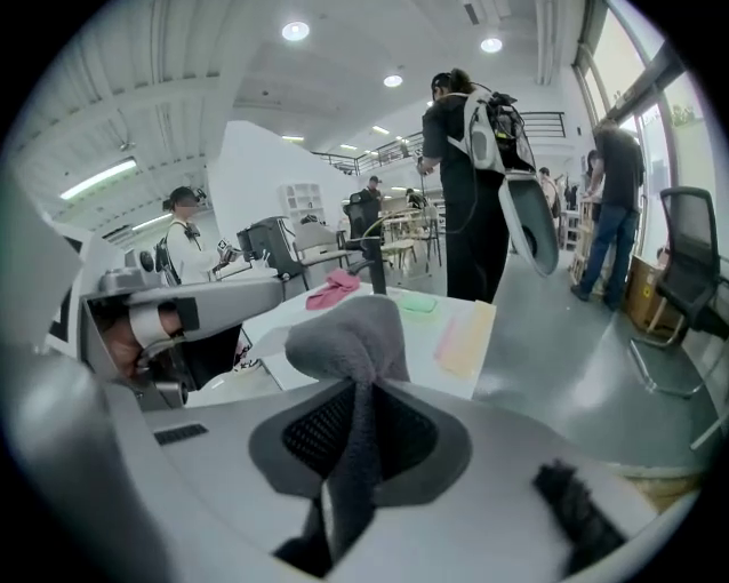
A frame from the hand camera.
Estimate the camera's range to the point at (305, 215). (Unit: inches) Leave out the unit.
148.0
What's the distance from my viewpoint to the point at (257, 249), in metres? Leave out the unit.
2.498
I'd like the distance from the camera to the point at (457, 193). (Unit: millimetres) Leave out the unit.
642
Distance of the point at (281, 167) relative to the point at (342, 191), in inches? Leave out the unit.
75.1
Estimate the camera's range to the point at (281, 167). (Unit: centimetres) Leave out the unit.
314.4
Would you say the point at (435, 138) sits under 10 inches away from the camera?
No.
